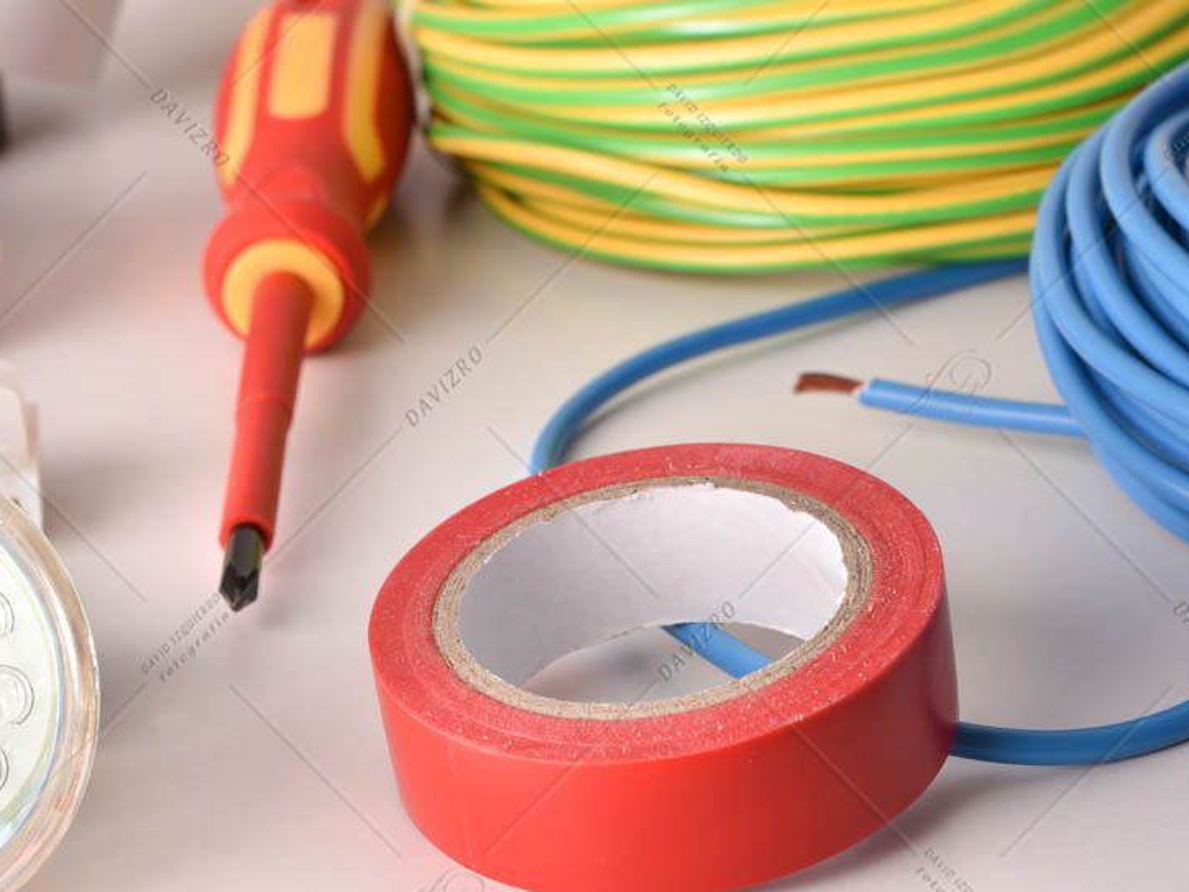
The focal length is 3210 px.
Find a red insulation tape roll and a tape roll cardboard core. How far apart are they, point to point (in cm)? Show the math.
Red insulation tape roll: at (651, 748), depth: about 29.2 cm
Tape roll cardboard core: at (649, 582), depth: about 32.8 cm
Gap across the image: about 1.7 cm
Depth gap = 32.8 - 29.2 = 3.6 cm
Distance = sqrt(gap across the image^2 + depth gap^2) = sqrt(1.7^2 + 3.6^2) = 4.0 cm
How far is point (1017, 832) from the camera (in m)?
0.30
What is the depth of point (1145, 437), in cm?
33.5
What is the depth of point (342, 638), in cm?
34.3
